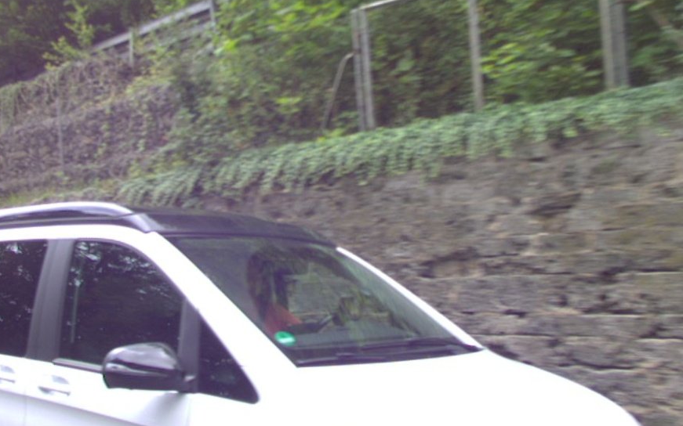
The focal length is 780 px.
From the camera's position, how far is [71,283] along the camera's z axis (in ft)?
17.4

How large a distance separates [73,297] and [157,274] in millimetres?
660

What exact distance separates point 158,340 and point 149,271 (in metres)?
1.42

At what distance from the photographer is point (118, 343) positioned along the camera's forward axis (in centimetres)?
376

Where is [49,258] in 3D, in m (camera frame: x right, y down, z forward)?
(-1.77, 0.26, 4.51)

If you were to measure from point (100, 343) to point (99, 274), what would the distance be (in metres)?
2.07

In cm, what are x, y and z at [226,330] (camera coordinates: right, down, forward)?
(-73, 72, 479)

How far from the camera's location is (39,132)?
502 inches

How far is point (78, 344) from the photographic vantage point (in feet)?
12.1

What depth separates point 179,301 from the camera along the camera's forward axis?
16.6ft

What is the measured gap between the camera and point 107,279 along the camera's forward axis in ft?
19.0

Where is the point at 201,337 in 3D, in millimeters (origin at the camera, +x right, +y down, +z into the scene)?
(-793, 677, 4262)

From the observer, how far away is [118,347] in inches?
148

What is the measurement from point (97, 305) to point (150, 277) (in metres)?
0.65

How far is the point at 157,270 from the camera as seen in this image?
521 centimetres

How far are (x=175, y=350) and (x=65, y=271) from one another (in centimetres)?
177

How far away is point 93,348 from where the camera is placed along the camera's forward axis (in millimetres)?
3673
